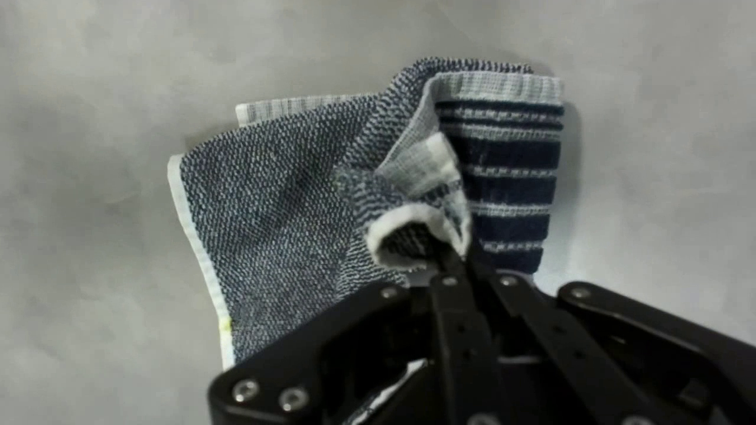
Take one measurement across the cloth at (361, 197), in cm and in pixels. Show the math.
Actual size ≈ 22.5 cm
Edges: (194, 248), (557, 138)
Apparent size = sqrt((557 - 194)^2 + (248 - 138)^2) = 379 px
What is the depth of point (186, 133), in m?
0.30
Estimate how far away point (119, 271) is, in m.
0.33
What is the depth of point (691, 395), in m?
0.10
